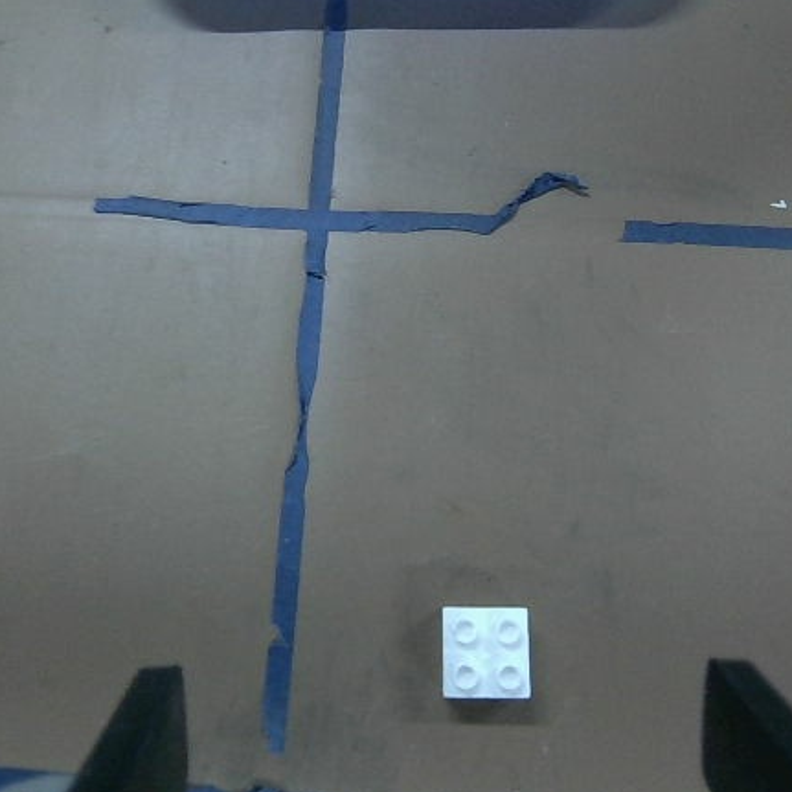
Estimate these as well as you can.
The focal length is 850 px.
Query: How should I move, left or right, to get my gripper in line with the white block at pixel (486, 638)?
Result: right
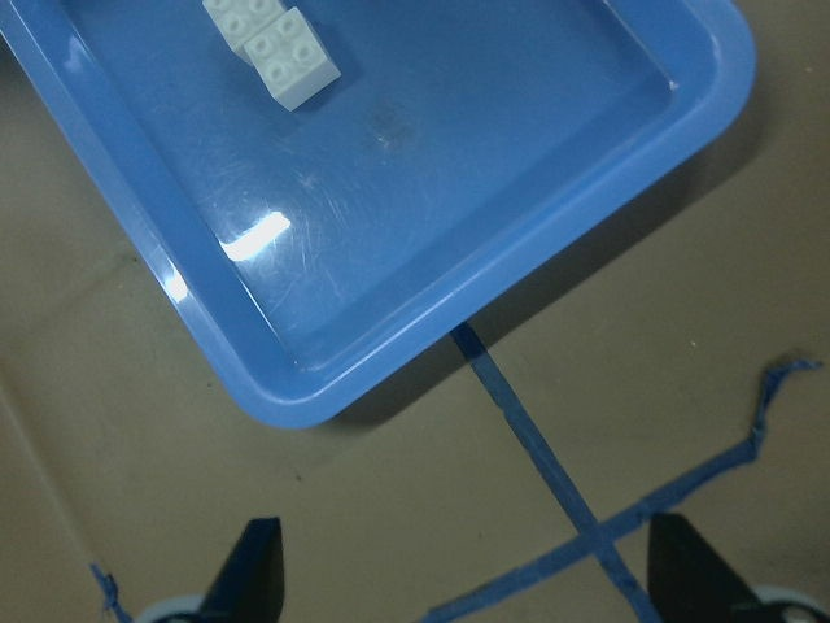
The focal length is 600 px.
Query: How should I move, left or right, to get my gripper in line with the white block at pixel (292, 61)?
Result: left
